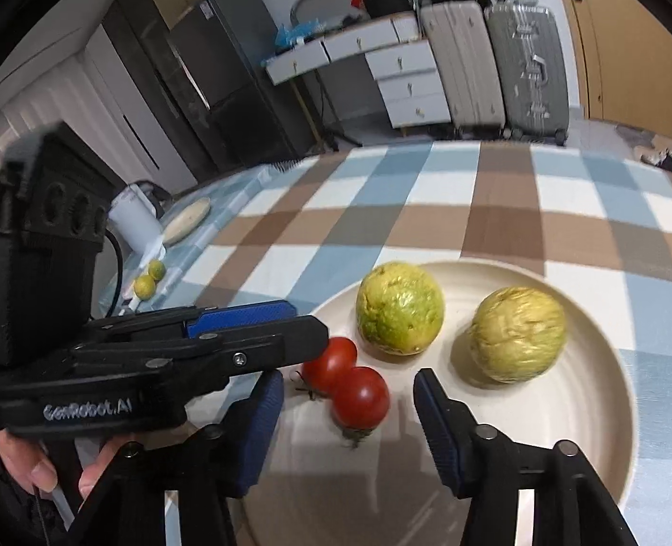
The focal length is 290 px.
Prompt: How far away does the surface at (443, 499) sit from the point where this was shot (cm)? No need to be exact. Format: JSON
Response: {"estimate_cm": 10}

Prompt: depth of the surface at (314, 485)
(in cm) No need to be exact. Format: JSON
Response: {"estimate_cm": 13}

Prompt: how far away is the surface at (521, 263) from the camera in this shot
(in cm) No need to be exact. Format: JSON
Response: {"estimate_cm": 18}

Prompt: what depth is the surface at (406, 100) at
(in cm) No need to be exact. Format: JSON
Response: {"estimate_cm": 149}

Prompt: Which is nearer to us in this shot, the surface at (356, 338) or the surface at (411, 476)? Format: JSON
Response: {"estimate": "surface at (411, 476)"}

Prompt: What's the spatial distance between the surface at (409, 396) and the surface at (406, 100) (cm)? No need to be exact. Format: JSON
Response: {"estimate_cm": 178}

